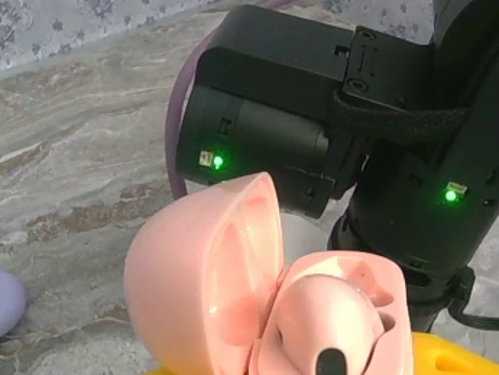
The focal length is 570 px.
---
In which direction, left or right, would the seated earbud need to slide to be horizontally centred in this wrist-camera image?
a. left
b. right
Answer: a
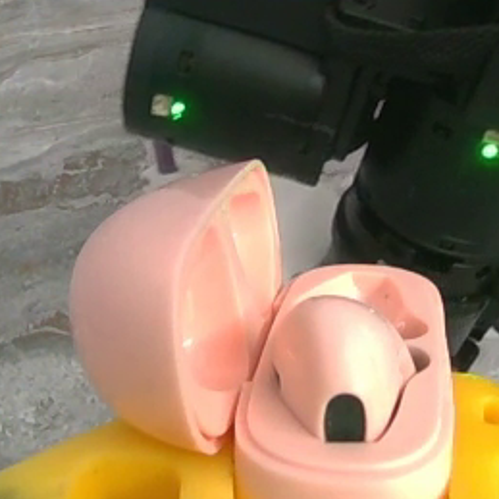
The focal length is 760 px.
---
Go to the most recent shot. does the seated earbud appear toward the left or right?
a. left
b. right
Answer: b
